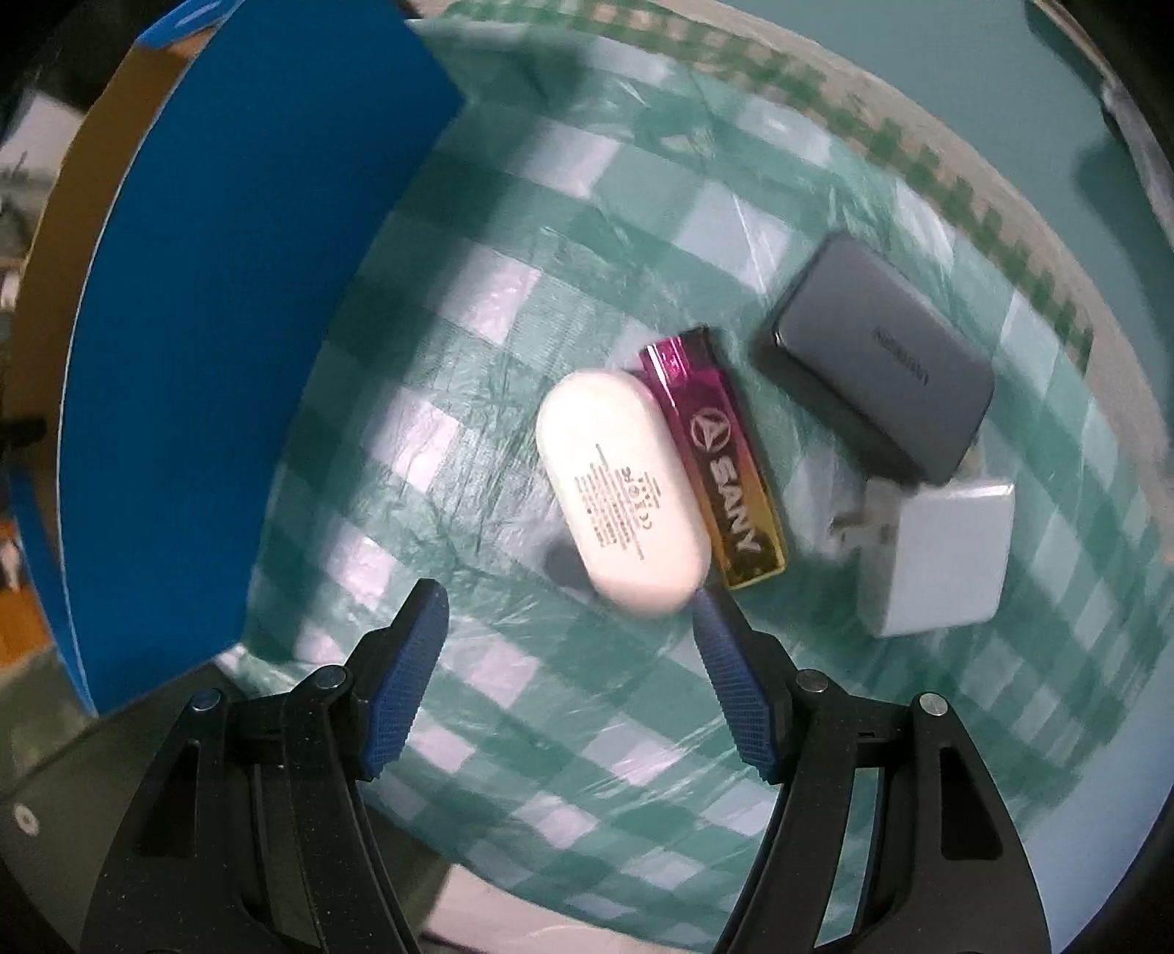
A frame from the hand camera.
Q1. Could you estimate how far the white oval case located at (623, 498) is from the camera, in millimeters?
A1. 121 millimeters

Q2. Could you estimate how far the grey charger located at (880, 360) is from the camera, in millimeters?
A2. 90 millimeters

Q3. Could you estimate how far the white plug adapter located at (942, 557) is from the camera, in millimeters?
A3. 100 millimeters

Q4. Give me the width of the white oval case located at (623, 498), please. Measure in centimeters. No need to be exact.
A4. 4 centimeters

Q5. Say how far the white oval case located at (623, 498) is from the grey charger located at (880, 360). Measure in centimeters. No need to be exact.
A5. 8 centimeters

